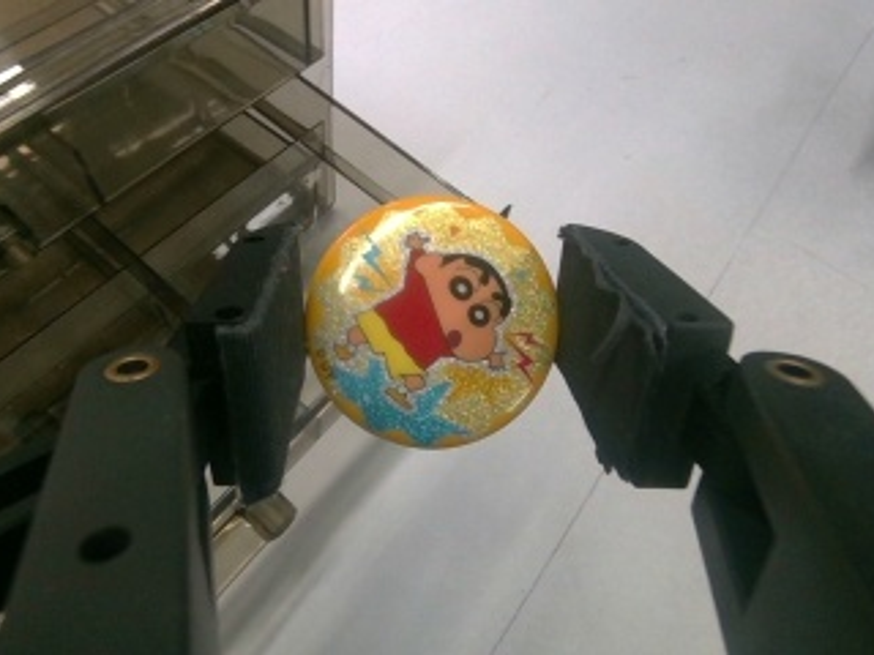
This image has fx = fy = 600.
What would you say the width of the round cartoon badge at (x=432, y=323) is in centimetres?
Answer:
3.9
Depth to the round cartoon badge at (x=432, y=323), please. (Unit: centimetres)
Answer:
9.2
